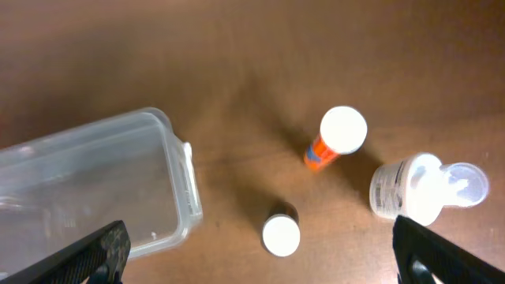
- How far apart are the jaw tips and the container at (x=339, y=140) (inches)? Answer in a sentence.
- The gap between the jaw tips and the container at (x=339, y=140) is about 4.9 in.
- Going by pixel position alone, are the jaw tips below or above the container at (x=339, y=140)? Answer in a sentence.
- The jaw tips appear below the container at (x=339, y=140) in the photo.
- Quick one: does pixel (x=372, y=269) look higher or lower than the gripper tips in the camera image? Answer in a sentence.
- Pixel (x=372, y=269) is lower in the camera image.
